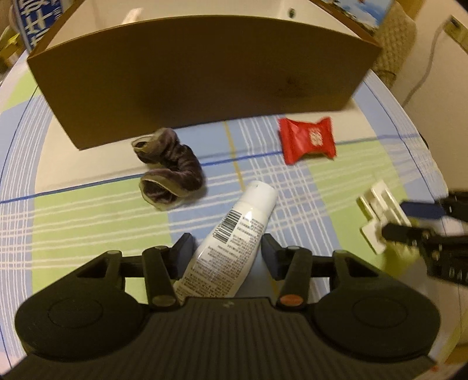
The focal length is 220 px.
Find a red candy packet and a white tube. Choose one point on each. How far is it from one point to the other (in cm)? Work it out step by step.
Red candy packet: pixel (301, 137), depth ≈ 20.8 cm
White tube: pixel (220, 265), depth ≈ 13.5 cm
Difference in the image plane ≈ 12.7 cm
Depth difference = 20.8 − 13.5 = 7.3 cm
Total distance = √(difference in the image plane² + depth difference²) = √(12.7² + 7.3²) = 14.6 cm
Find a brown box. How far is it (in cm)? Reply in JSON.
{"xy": [113, 82], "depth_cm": 13.6}
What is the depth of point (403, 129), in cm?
28.5
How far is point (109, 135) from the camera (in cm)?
18.7
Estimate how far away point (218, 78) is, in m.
0.169
